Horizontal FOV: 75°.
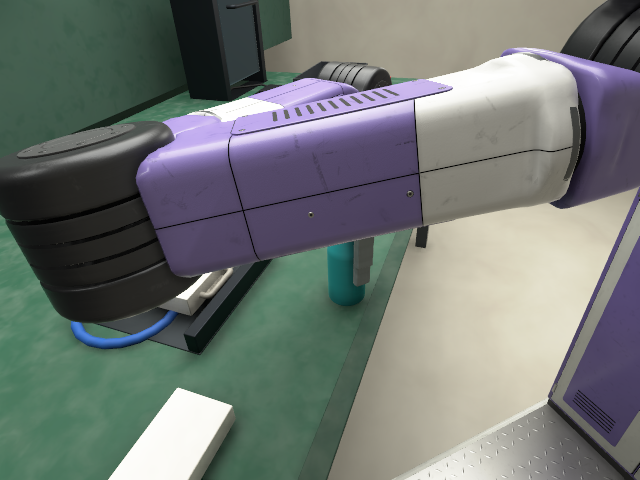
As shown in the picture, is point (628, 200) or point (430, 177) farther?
point (628, 200)

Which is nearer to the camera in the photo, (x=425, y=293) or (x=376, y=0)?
(x=425, y=293)

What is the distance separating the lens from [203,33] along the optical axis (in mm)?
1528

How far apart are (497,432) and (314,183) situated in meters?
1.177

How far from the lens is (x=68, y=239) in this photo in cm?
21.1

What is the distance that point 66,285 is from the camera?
0.225 metres

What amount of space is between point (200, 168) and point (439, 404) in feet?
4.702

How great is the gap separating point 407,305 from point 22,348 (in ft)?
4.824

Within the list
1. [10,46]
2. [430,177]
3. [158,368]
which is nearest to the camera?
[430,177]

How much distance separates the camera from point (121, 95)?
1.574 meters

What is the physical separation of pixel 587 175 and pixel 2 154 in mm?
1464

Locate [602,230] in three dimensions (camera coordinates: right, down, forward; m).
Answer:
(1.519, -0.051, 2.245)

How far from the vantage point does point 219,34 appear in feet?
4.988

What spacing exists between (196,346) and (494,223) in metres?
2.114

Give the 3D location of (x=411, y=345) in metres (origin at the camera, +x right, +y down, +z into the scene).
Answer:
(0.361, 0.416, 1.647)

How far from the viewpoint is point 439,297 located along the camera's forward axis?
1.866m

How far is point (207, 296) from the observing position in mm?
654

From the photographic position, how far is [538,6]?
2502mm

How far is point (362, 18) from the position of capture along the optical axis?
113.27 inches

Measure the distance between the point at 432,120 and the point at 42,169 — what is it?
19.3 centimetres

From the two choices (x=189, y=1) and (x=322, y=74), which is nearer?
(x=322, y=74)

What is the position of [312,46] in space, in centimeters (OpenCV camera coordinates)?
(-5.6, -143.6, 310.0)

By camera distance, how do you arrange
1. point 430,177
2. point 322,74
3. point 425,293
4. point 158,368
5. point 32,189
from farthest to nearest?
point 425,293, point 158,368, point 322,74, point 430,177, point 32,189
